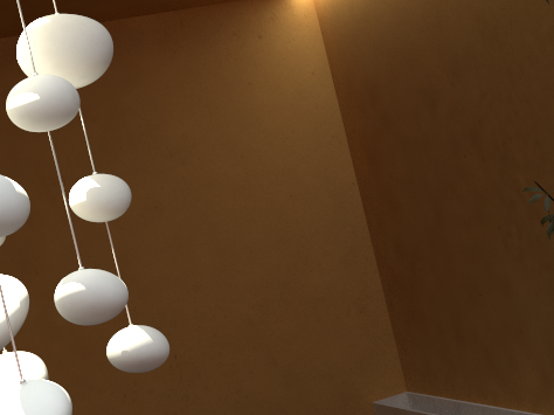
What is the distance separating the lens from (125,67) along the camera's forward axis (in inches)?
240

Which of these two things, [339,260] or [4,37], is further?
[339,260]

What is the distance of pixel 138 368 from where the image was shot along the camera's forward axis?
4.15 ft

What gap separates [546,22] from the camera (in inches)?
174

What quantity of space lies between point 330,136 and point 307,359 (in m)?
1.39

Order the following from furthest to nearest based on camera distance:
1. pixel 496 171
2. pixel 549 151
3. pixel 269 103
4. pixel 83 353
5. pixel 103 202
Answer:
pixel 269 103, pixel 83 353, pixel 496 171, pixel 549 151, pixel 103 202

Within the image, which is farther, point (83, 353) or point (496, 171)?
point (83, 353)

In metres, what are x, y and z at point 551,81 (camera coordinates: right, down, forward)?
(1.18, -0.54, 4.48)

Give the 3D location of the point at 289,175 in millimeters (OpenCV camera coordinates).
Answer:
(75, -194, 6368)

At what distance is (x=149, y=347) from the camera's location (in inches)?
49.3

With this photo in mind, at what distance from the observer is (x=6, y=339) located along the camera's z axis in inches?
45.4

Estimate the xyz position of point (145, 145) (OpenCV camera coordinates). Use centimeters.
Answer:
(-77, -36, 609)

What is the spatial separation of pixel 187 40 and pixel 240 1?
0.43 m

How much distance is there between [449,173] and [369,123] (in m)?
0.87

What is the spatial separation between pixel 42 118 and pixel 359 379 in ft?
18.1

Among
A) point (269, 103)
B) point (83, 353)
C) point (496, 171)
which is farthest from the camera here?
point (269, 103)

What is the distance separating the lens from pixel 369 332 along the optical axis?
645 cm

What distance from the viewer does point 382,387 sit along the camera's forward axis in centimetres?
645

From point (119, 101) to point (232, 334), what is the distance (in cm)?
153

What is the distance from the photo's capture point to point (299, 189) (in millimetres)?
6385

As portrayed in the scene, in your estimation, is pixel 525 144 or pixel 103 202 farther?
pixel 525 144

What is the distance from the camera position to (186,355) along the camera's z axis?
605cm

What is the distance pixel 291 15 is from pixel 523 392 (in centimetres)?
272
